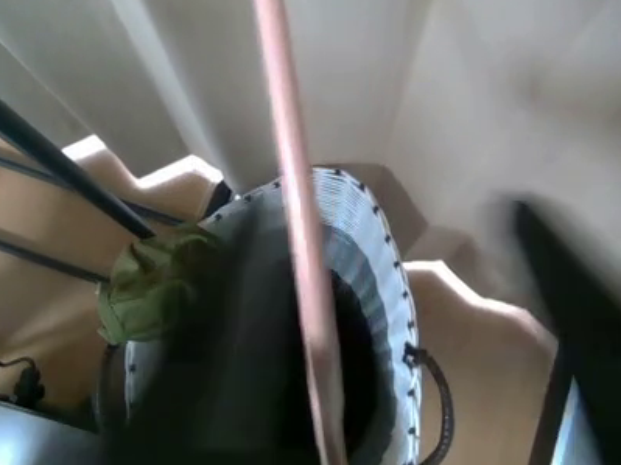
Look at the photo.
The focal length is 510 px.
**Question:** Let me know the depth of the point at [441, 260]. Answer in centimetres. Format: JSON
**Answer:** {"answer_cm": 98}

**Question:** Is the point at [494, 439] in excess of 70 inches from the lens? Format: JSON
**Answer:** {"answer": false}

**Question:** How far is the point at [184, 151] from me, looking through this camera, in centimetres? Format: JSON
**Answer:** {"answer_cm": 109}

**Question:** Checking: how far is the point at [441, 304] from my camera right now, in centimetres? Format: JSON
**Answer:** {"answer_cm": 107}

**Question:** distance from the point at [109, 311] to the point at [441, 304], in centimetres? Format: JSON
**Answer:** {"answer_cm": 72}

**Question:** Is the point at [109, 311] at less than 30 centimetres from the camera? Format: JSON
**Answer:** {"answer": false}

